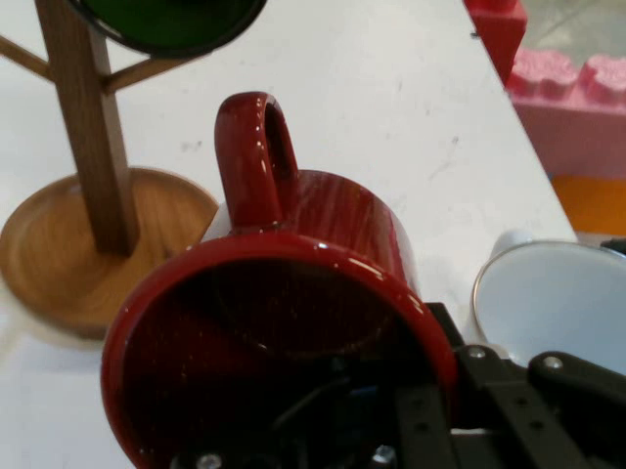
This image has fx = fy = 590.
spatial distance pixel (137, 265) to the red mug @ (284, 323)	8.6 inches
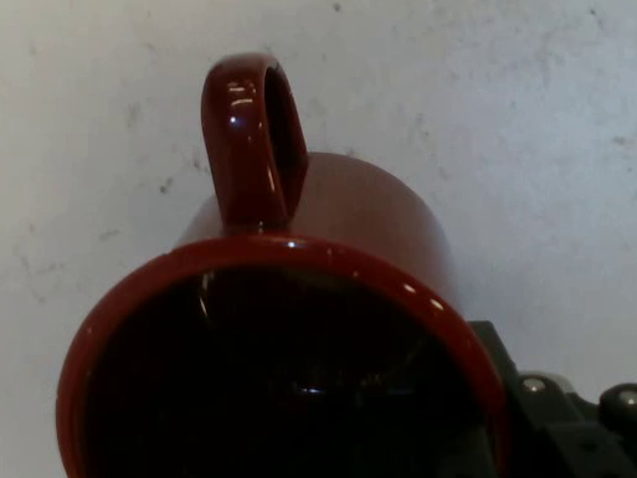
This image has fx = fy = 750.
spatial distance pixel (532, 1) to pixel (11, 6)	8.3 inches
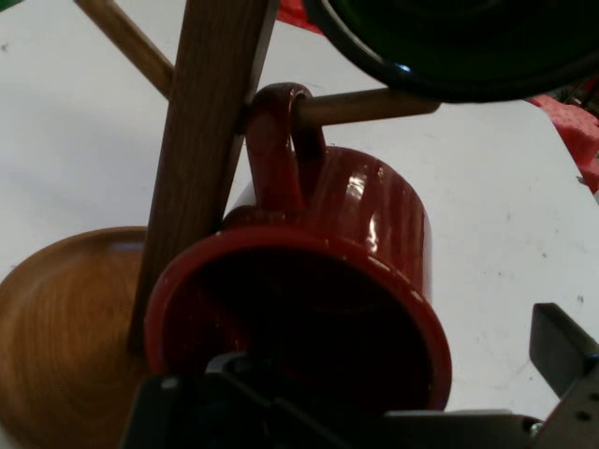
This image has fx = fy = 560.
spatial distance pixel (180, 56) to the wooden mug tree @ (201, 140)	1.1 inches
